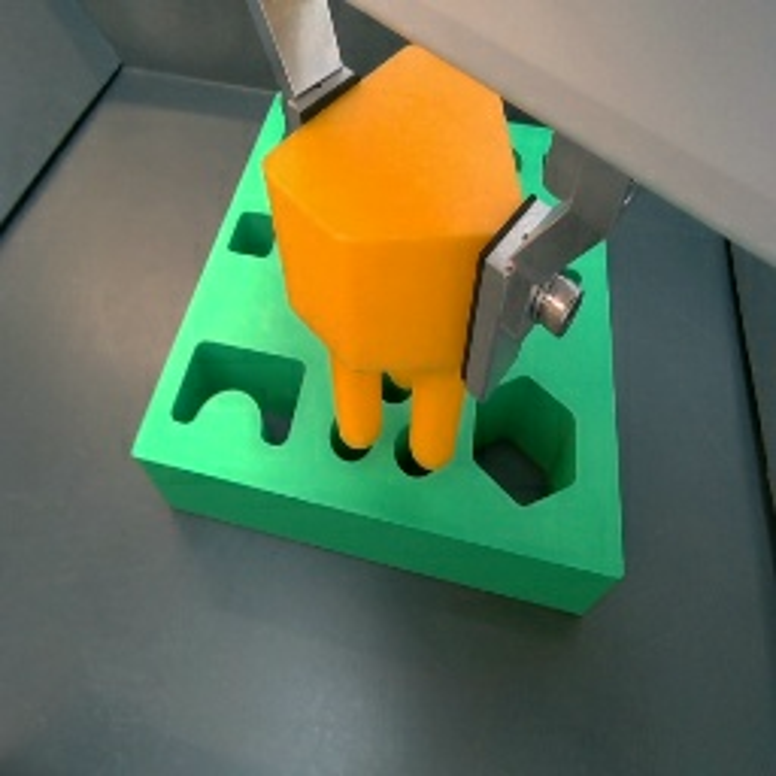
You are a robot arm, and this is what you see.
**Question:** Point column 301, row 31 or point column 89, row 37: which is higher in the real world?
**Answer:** point column 301, row 31

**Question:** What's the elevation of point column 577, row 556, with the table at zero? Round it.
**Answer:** about 0.05 m

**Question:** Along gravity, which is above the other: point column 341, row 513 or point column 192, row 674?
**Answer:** point column 341, row 513

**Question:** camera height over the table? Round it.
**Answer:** about 0.25 m

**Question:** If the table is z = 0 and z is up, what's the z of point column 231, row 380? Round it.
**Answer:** about 0.02 m

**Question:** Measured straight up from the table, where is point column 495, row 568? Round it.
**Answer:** about 0.03 m

